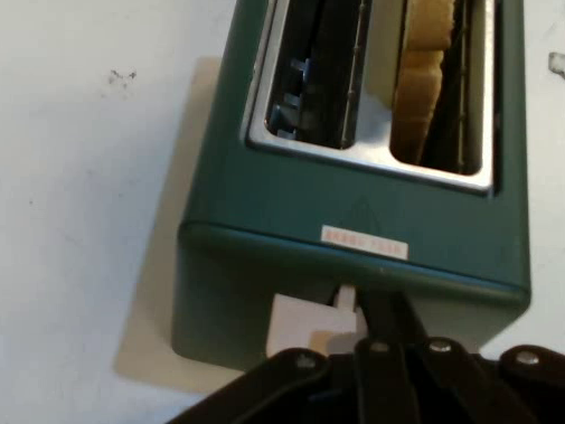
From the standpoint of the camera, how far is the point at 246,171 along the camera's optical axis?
0.770 ft

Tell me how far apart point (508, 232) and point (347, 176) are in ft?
0.192

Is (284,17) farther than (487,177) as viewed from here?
Yes

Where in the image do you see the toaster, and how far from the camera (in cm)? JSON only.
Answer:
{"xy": [262, 209], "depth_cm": 22.9}

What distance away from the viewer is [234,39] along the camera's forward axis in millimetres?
268

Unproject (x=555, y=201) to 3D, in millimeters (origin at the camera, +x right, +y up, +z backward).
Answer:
(175, 7, -444)

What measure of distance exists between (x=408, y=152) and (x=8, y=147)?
0.817 feet

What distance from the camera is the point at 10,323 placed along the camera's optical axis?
0.354 metres

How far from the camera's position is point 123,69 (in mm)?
440

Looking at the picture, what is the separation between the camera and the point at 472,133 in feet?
0.872

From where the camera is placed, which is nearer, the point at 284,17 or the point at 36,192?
the point at 284,17

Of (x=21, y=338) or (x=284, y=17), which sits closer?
(x=284, y=17)

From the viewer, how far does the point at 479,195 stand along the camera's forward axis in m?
0.245

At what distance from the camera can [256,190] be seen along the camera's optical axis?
232mm

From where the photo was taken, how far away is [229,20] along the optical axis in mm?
473

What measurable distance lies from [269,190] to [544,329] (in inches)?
9.48

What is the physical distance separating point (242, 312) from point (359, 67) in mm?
110

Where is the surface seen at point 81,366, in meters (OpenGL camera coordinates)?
(-0.104, -0.080, -0.349)
